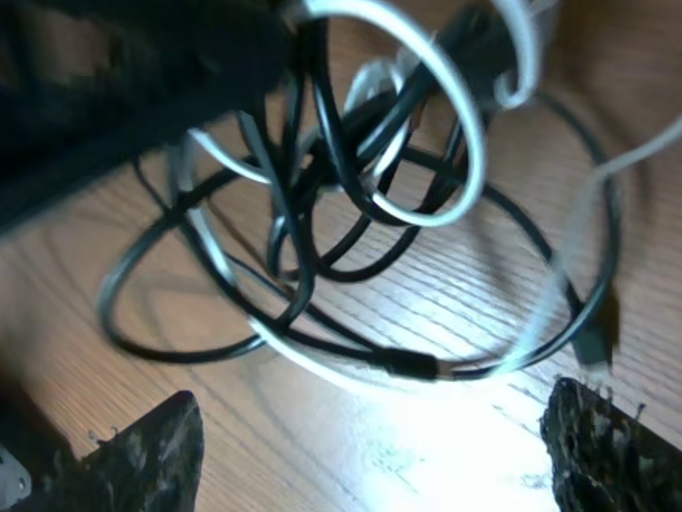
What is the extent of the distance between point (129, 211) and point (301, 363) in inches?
5.98

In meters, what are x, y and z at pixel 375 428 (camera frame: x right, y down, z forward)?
(0.017, 0.084, 0.243)

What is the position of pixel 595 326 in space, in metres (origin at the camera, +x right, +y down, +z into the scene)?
(0.097, 0.027, 0.187)

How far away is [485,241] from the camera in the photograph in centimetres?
20.6

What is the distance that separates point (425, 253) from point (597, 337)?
7.6cm

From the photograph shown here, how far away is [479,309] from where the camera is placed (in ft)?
0.690

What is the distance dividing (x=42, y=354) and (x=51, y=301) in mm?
47

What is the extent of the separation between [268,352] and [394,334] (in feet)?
0.253

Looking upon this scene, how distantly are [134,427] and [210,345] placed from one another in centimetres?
22.6

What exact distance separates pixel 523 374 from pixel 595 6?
14.2 centimetres

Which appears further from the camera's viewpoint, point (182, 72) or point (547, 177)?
point (547, 177)

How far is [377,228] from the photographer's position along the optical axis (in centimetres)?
23.1

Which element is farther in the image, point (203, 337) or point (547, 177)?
point (203, 337)

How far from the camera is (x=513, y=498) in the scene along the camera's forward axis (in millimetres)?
211

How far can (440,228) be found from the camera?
0.215m

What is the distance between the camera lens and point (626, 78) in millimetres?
173

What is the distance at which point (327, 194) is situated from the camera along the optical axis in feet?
0.798

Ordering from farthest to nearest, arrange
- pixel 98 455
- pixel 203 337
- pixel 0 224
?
pixel 203 337 → pixel 0 224 → pixel 98 455

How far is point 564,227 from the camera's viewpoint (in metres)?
0.189

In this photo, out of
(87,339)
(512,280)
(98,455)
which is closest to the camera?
(98,455)

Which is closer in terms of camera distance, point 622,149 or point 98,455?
point 98,455

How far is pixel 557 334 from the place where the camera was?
0.195m

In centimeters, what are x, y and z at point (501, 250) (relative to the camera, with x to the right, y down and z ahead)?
(6.6, -0.2, 20.3)
